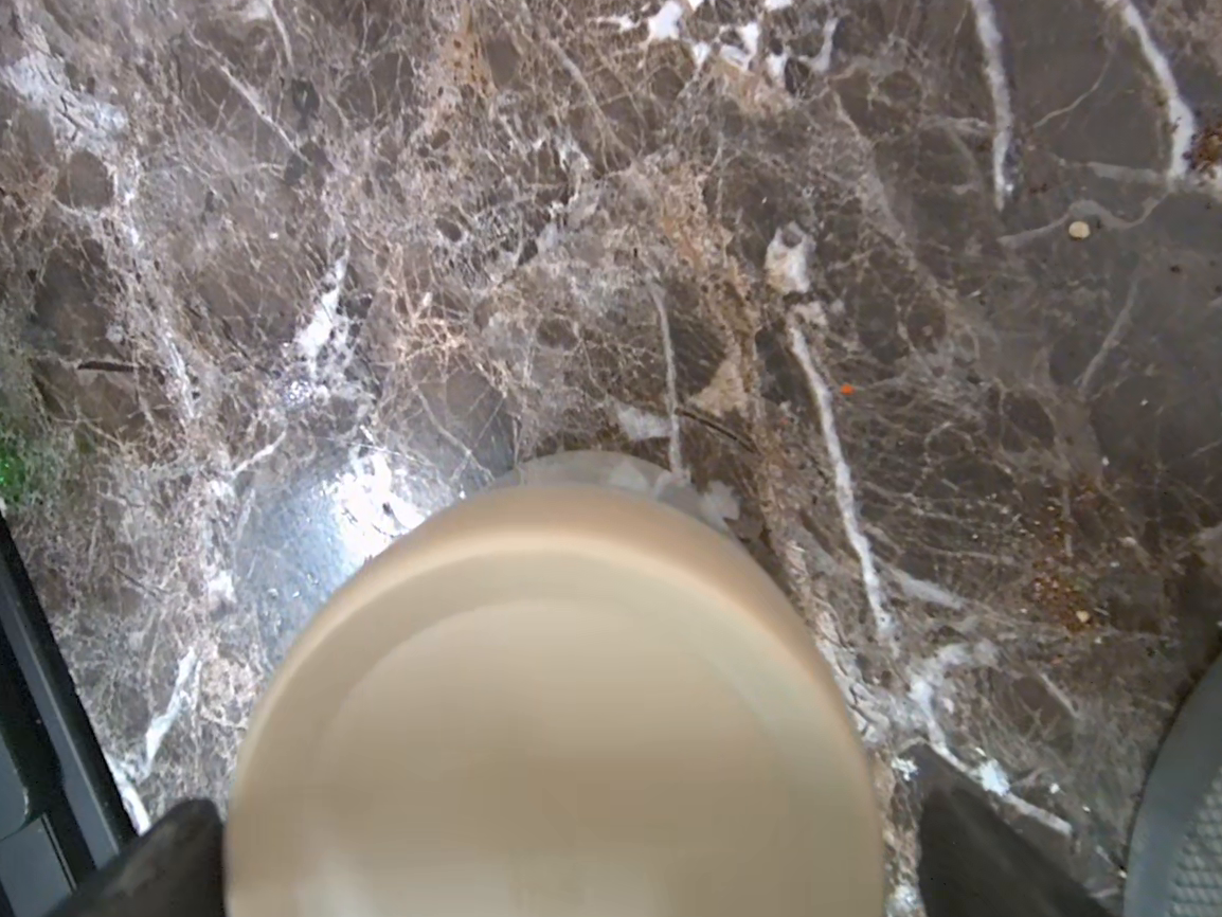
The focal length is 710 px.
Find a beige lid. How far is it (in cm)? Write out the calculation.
Pixel: (551, 859)
Endpoints: (236, 777), (867, 777)
Apparent size = 867 - 236 = 631 px
True size ≈ 7.4 cm
Depth = focal length · true size / apparent size = 710 · 7.4 / 631 = 8.3 cm
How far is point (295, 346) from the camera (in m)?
0.200
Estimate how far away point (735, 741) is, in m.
0.081
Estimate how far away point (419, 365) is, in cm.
19.7
